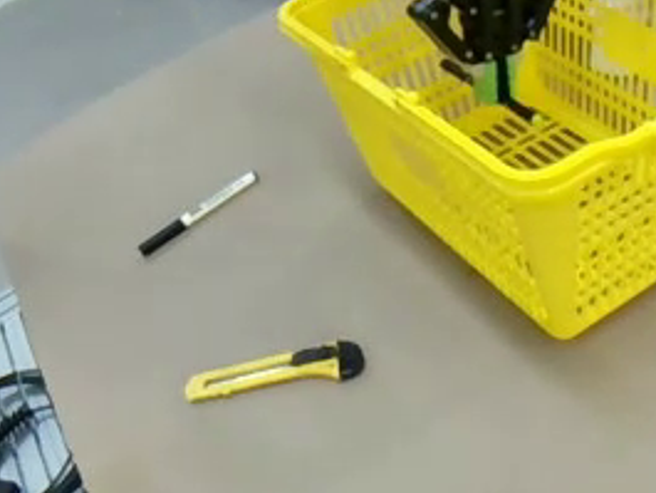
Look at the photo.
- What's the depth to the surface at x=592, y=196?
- Roughly 52.1 cm from the viewpoint.
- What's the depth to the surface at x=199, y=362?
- Roughly 73.2 cm from the viewpoint.
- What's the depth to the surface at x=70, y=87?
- Roughly 321.9 cm from the viewpoint.
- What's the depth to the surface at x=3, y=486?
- Roughly 88.0 cm from the viewpoint.
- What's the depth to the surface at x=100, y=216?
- Roughly 93.4 cm from the viewpoint.
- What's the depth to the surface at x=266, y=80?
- Roughly 104.1 cm from the viewpoint.
